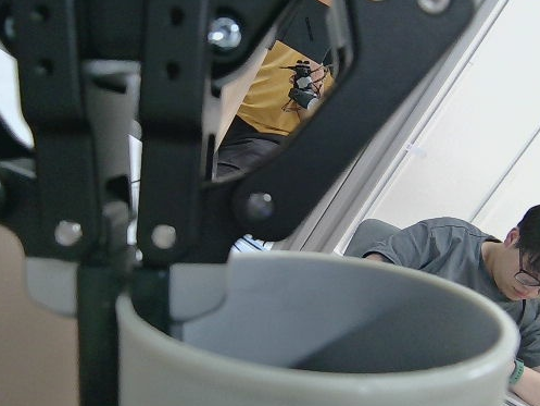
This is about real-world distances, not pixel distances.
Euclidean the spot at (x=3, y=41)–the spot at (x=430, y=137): 243.9 cm
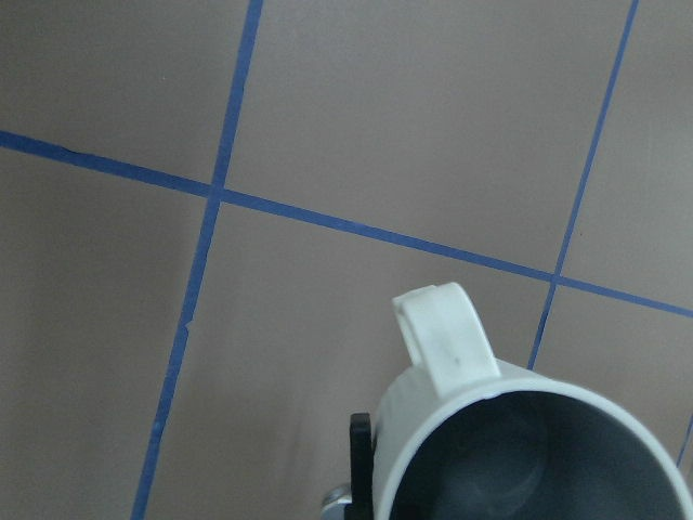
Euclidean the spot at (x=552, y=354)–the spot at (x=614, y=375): 13.5 cm
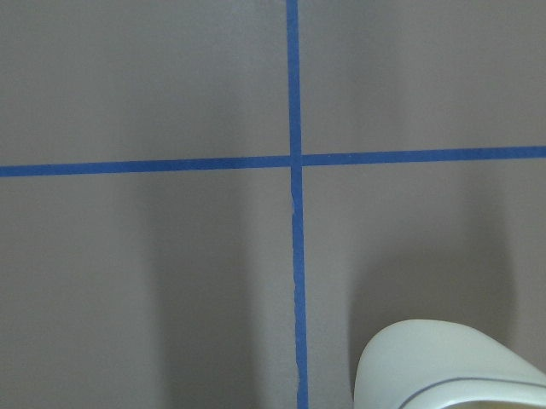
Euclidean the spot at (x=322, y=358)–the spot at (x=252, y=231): 13.4 cm
